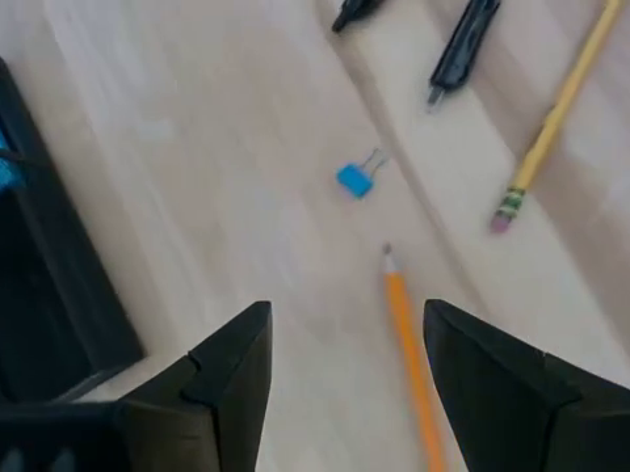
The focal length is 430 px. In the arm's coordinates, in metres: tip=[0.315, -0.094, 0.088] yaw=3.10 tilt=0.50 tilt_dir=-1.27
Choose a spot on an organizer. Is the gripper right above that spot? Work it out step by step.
Organizer: at (11, 333)
Where the gripper would land: (369, 304)
Gap right in the image ≈ -0.185 m
Gap up in the image ≈ -0.016 m
Image right, in the arm's axes = (cos(yaw), sin(yaw)) = (cos(3.10), sin(3.10)) = (-0.999, 0.042)
Image up, in the arm's axes = (-sin(yaw), cos(yaw)) = (-0.042, -0.999)
Move = gap right × image right + gap up × image up = -0.185 × (-0.999, 0.042) + (-0.016) × (-0.042, -0.999) = (0.185, 0.008) m
Target = tip + move = (0.315, -0.094) + (0.185, 0.008) = (0.500, -0.086) m
Length of the move = √(0.185² + 0.008²) = 0.185 m
Lined up (within 0.02 m)? 0.185 ≥ 0.02, so no
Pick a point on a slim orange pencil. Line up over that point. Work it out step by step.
Slim orange pencil: at (395, 287)
Where the gripper would land: (369, 304)
Gap right in the image ≈ 0.013 m
Gap up in the image ≈ 0.008 m
Image right, in the arm's axes = (cos(yaw), sin(yaw)) = (cos(3.10), sin(3.10)) = (-0.999, 0.042)
Image up, in the arm's axes = (-sin(yaw), cos(yaw)) = (-0.042, -0.999)
Move = gap right × image right + gap up × image up = 0.013 × (-0.999, 0.042) + 0.008 × (-0.042, -0.999) = (-0.013, -0.007) m
Target = tip + move = (0.315, -0.094) + (-0.013, -0.007) = (0.302, -0.101) m
Length of the move = √((-0.013)² + (-0.007)²) = 0.015 m
Lined up to begin with (within 0.02 m)? 0.015 < 0.02, so yes
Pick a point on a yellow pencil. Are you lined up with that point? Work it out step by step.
Yellow pencil: at (538, 152)
Where the gripper would land: (369, 304)
Gap right in the image ≈ 0.077 m
Gap up in the image ≈ 0.066 m
Image right, in the arm's axes = (cos(yaw), sin(yaw)) = (cos(3.10), sin(3.10)) = (-0.999, 0.042)
Image up, in the arm's axes = (-sin(yaw), cos(yaw)) = (-0.042, -0.999)
Move = gap right × image right + gap up × image up = 0.077 × (-0.999, 0.042) + 0.066 × (-0.042, -0.999) = (-0.080, -0.063) m
Target = tip + move = (0.315, -0.094) + (-0.080, -0.063) = (0.235, -0.157) m
Length of the move = √((-0.080)² + (-0.063)²) = 0.102 m
Lined up (within 0.02 m)? 0.102 ≥ 0.02, so no
